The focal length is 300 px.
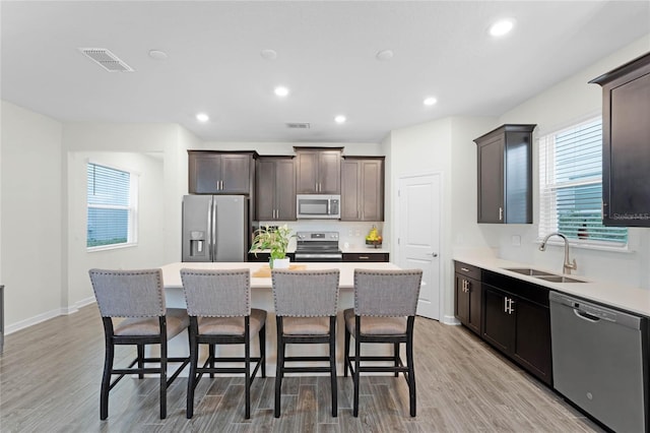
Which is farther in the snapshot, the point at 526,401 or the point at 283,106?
the point at 283,106

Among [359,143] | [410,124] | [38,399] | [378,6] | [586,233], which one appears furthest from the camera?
[359,143]

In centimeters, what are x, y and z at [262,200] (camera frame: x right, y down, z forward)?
(-109, -27, 525)

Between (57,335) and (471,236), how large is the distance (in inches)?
218

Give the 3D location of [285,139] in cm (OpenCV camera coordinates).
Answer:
(-70, -138, 545)

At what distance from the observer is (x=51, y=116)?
4301mm

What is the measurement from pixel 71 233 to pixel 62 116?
1704 millimetres

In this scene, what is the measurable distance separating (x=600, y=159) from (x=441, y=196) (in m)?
1.81

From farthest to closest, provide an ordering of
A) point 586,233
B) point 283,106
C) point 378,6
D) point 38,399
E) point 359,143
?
point 359,143 > point 283,106 > point 586,233 > point 38,399 > point 378,6

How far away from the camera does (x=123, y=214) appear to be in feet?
19.3

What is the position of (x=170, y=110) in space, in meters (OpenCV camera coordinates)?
(-2.06, -1.41, 4.01)

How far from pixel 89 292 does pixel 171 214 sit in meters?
2.13

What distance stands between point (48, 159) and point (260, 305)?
4.10m

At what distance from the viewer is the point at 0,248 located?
373 centimetres

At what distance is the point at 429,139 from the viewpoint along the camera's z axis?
4.48 m

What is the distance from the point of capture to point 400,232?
474 centimetres

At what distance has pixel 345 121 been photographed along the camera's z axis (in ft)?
14.5

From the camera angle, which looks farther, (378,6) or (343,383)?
(343,383)

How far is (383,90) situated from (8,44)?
3.37 metres

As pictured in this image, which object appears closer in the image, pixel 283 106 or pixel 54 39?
pixel 54 39

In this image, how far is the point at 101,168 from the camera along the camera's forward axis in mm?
5320

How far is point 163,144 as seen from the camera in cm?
459

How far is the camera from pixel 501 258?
13.7ft
